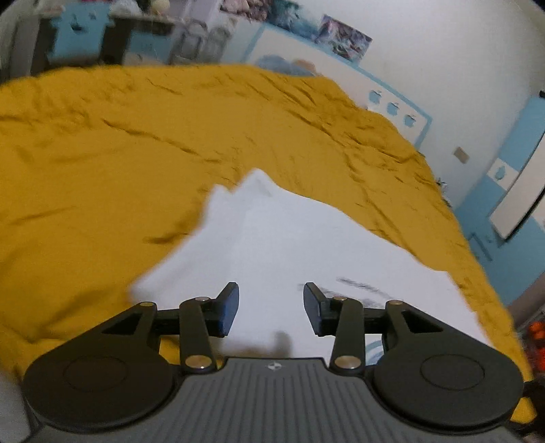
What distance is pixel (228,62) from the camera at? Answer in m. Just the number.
1.67
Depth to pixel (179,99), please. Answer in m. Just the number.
0.55
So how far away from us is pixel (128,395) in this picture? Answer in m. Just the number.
0.05
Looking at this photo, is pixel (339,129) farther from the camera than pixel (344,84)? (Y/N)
N
